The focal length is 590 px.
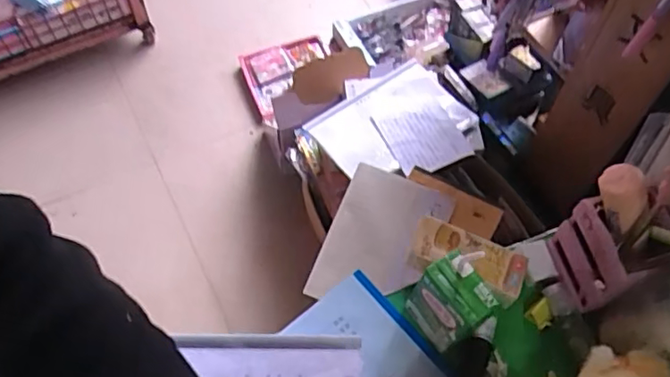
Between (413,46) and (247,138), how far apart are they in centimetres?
53.7

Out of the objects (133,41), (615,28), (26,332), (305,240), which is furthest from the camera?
(133,41)

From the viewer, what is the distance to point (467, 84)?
1266 mm

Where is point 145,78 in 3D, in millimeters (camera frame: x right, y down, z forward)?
(-551, -320, 1702)

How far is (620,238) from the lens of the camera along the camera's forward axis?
53.8cm

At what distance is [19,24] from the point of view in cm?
160.9

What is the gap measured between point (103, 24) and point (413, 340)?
1.47 m

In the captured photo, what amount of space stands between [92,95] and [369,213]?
3.548 feet

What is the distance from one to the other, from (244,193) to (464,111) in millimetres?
631

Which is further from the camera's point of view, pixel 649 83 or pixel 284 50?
pixel 284 50

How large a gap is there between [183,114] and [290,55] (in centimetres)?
35.1

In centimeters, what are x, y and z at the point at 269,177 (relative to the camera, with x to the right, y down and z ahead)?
(-17.1, -2.9, 152.6)

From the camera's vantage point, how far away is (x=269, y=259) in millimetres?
1461

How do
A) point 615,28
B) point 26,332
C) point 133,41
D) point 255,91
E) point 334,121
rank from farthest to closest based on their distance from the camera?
point 133,41 → point 255,91 → point 334,121 → point 615,28 → point 26,332

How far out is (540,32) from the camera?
118.4 centimetres

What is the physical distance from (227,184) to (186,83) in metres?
0.36

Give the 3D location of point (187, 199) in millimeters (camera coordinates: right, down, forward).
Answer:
(-401, 30, 1590)

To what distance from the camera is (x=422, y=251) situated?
60.0 cm

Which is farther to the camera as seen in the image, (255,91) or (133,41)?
(133,41)

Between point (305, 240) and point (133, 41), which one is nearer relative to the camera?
point (305, 240)

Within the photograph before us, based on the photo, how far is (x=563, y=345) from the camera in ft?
1.94

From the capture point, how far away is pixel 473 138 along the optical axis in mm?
1185

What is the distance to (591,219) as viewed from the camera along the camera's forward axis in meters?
0.54
